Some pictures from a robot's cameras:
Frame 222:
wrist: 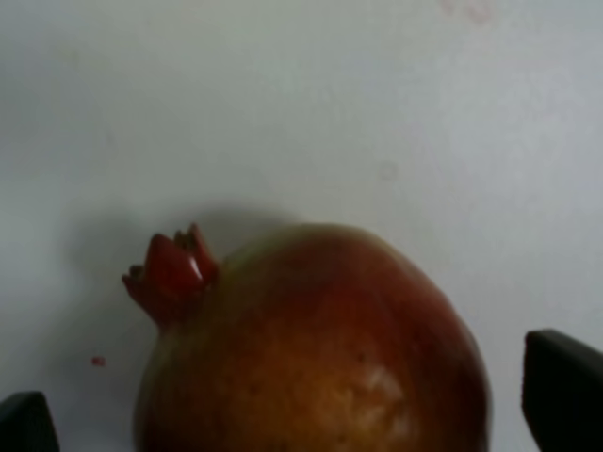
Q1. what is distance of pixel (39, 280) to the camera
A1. 14.6 centimeters.

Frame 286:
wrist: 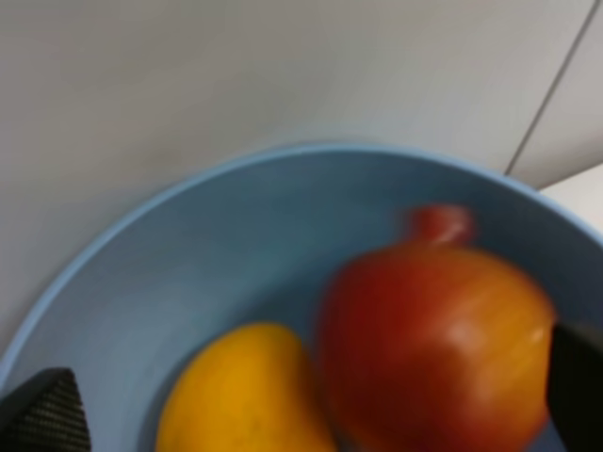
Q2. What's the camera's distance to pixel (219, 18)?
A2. 19.6 centimeters.

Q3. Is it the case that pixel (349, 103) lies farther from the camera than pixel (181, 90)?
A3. Yes.

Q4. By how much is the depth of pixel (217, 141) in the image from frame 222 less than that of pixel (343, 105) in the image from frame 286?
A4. 10.3 centimeters.

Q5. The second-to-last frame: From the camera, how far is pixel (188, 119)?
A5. 14.4 centimeters.

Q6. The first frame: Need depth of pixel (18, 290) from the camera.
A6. 14.6 centimeters.

